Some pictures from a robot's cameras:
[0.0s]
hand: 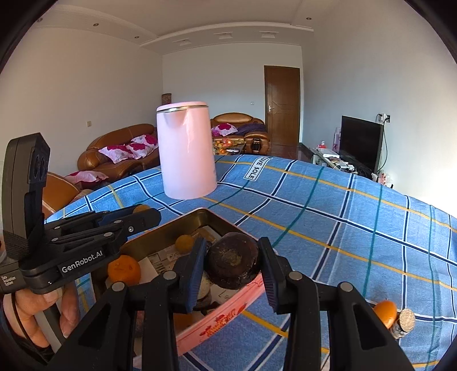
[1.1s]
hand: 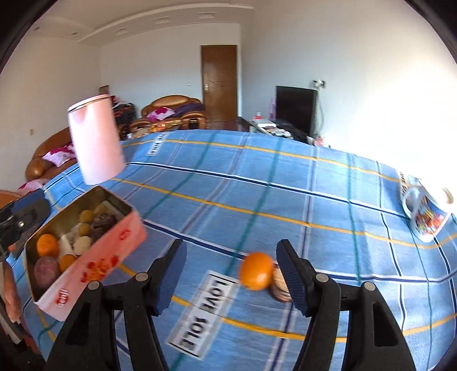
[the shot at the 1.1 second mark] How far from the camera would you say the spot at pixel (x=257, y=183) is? About 318 millimeters
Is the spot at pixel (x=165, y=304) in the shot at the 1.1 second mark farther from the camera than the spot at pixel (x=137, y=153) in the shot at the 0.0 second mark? Nope
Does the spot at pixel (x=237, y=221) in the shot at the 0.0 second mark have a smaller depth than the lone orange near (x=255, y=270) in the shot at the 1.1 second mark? Nope
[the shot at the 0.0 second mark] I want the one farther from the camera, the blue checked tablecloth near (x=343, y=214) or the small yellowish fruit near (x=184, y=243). The blue checked tablecloth
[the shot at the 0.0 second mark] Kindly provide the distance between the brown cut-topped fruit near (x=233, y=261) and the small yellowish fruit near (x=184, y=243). About 157 millimeters
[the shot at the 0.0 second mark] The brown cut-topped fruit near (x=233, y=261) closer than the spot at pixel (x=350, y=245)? Yep
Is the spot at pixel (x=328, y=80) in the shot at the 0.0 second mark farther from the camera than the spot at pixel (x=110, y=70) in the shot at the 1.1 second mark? Nope
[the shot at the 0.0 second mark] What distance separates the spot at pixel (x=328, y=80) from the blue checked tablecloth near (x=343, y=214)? About 2993 millimeters
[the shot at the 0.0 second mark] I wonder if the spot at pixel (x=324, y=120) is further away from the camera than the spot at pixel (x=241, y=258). Yep
